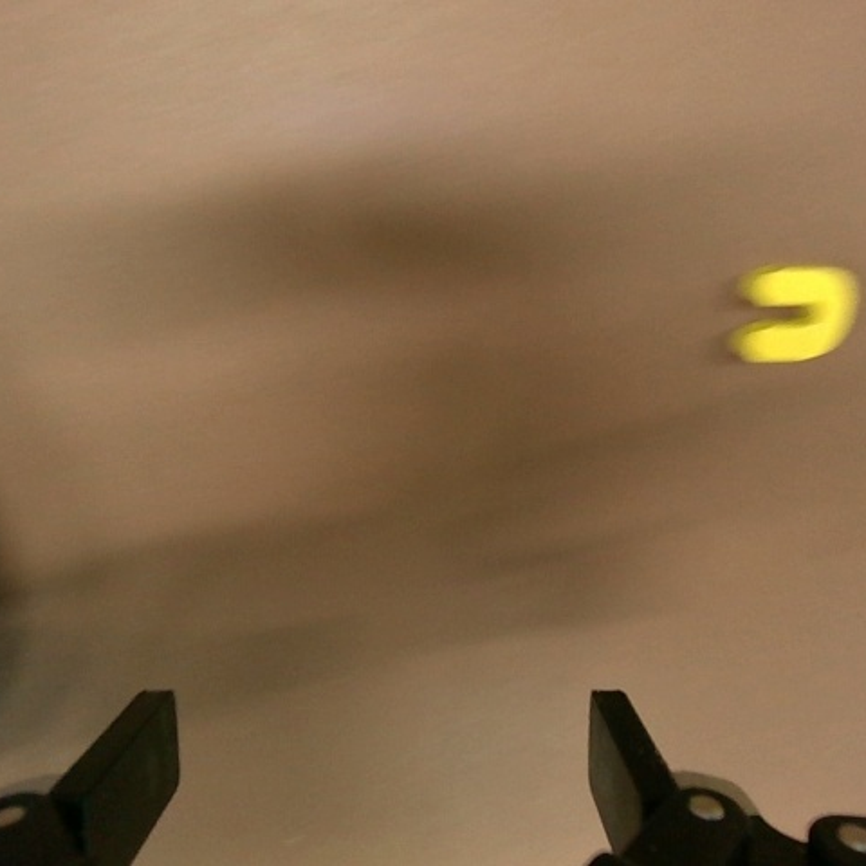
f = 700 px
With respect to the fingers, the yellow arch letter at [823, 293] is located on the right.
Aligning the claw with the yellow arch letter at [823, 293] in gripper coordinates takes 108 mm to the right and 98 mm up.
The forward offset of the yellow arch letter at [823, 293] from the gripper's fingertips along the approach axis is 18 mm.
